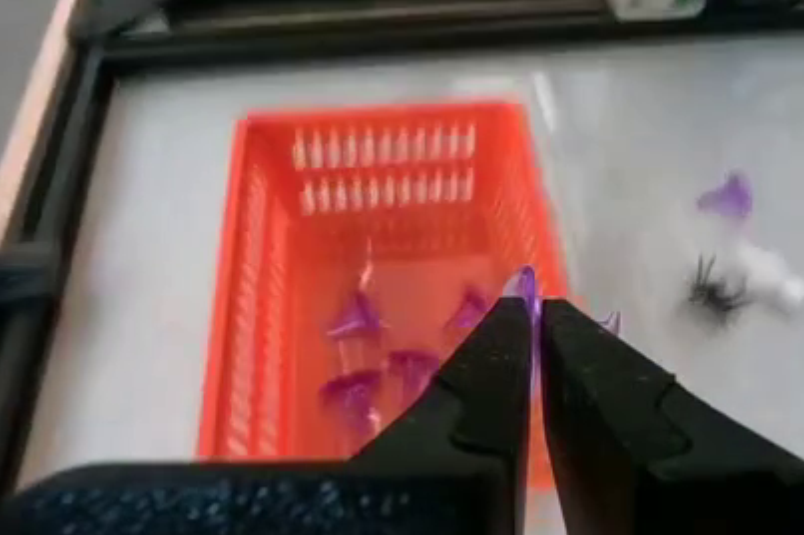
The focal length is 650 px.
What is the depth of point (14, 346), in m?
0.236
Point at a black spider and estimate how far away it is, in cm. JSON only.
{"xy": [721, 298], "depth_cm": 28.0}
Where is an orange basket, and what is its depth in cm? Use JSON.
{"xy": [398, 190], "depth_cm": 28.8}
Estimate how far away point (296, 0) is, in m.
0.382
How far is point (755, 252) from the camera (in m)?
0.294
